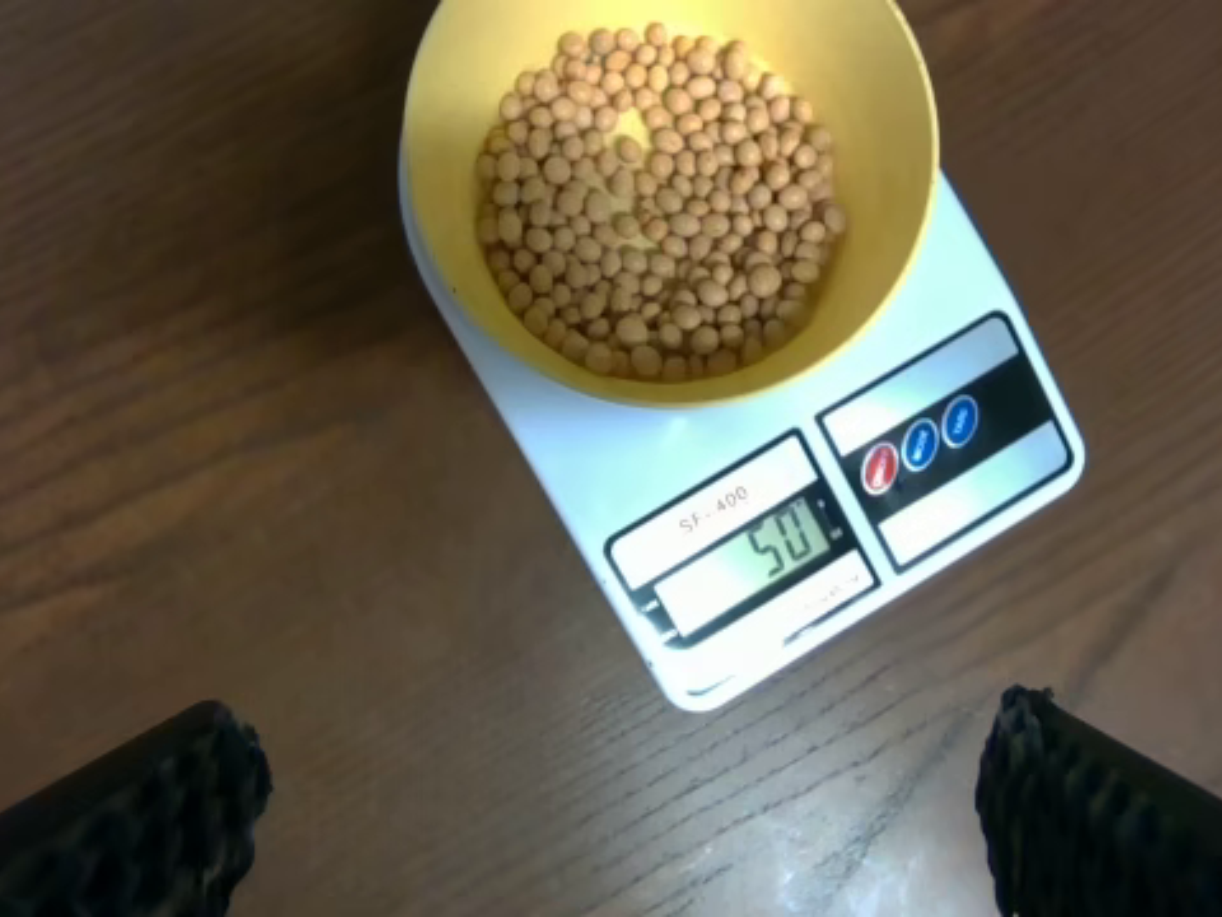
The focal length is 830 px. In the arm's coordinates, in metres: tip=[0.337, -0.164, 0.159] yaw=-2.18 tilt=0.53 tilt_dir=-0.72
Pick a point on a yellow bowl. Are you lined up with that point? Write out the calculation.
Yellow bowl: at (833, 42)
Spot straight below the gripper: (588, 607)
Offset right in the image ≈ 0.059 m
Offset up in the image ≈ 0.152 m
Image right, in the arm's axes = (cos(yaw), sin(yaw)) = (cos(-2.18), sin(-2.18)) = (-0.572, -0.820)
Image up, in the arm's axes = (-sin(yaw), cos(yaw)) = (0.820, -0.572)
Move = offset right × image right + offset up × image up = 0.059 × (-0.572, -0.820) + 0.152 × (0.820, -0.572) = (0.091, -0.135) m
New position = tip + move = (0.337, -0.164) + (0.091, -0.135) = (0.428, -0.299) m
Length of the move = √(0.091² + (-0.135)²) = 0.163 m
Lined up (within 0.02 m)? 0.163 ≥ 0.02, so no
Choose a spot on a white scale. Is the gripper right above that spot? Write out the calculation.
White scale: at (765, 510)
Spot straight below the gripper: (588, 607)
Offset right in the image ≈ 0.051 m
Offset up in the image ≈ 0.030 m
Image right, in the arm's axes = (cos(yaw), sin(yaw)) = (cos(-2.18), sin(-2.18)) = (-0.572, -0.820)
Image up, in the arm's axes = (-sin(yaw), cos(yaw)) = (0.820, -0.572)
Move = offset right × image right + offset up × image up = 0.051 × (-0.572, -0.820) + 0.030 × (0.820, -0.572) = (-0.005, -0.059) m
New position = tip + move = (0.337, -0.164) + (-0.005, -0.059) = (0.332, -0.223) m
Length of the move = √((-0.005)² + (-0.059)²) = 0.059 m
Lined up (within 0.02 m)? 0.059 ≥ 0.02, so no
